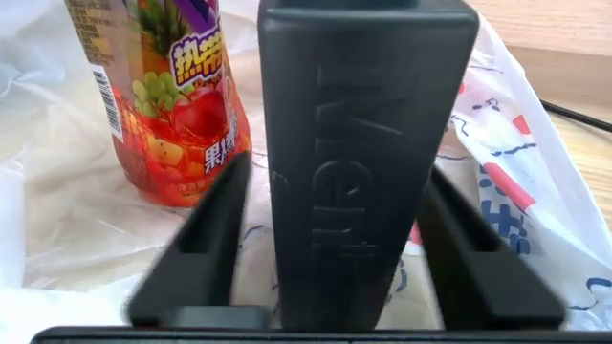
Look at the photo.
What's the range from the camera to the black bottle seen at (368, 143)? Reply in plain English.
The black bottle seen at (368, 143) sits about 60 mm away.
Range to the point at (388, 259)? Reply in plain English.
83 mm, roughly.
Camera distance of the point at (542, 305)? Reply in plain English.
About 64 mm from the camera.
